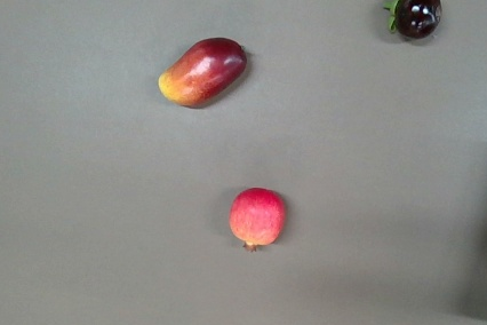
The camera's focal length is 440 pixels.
The width of the red-orange mango-like fruit located at column 213, row 64 is 0.068 m.
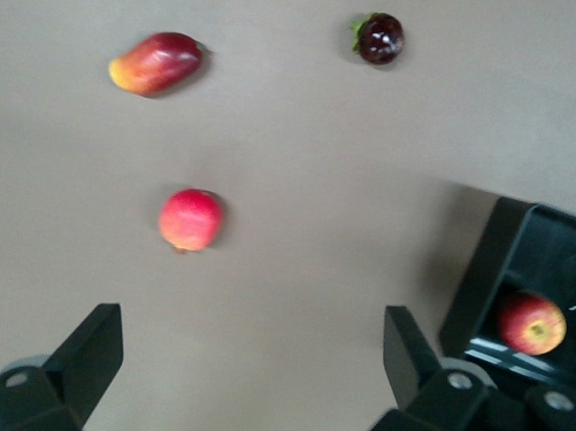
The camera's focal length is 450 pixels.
The width of the small dark fruit located at column 377, row 35 is 0.058 m.
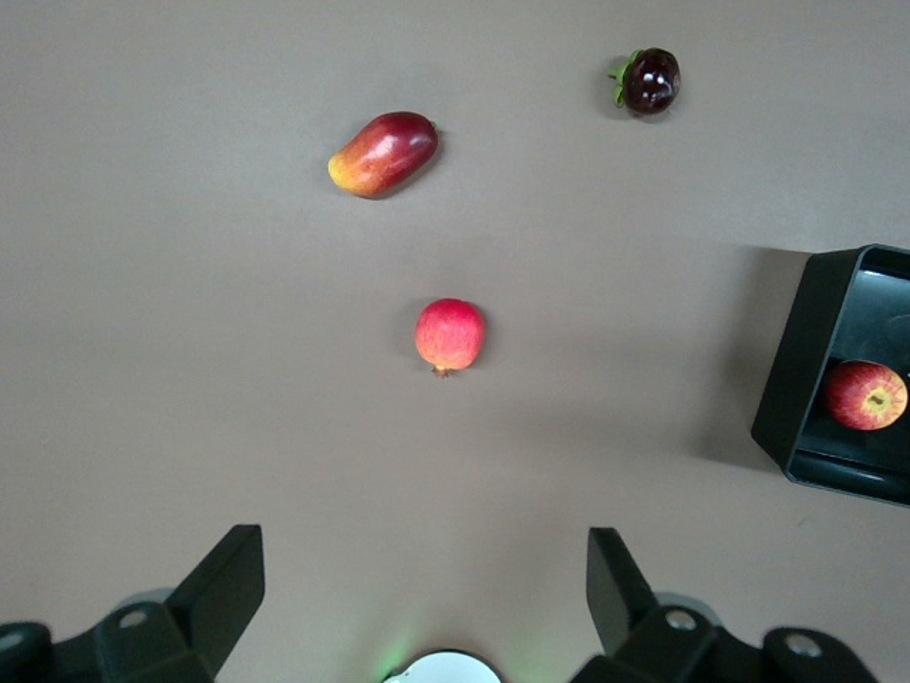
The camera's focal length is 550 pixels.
The width of the pomegranate located at column 450, row 330 is 0.072 m.
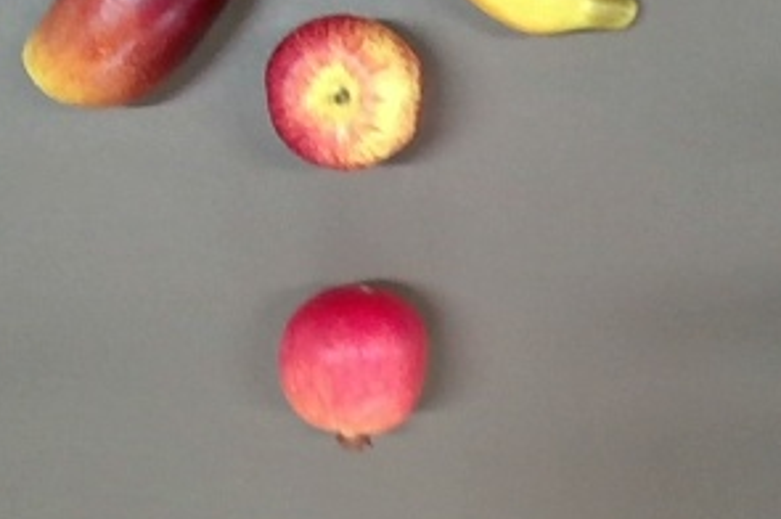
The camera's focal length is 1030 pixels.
The width of the apple located at column 345, row 80 is 0.071 m.
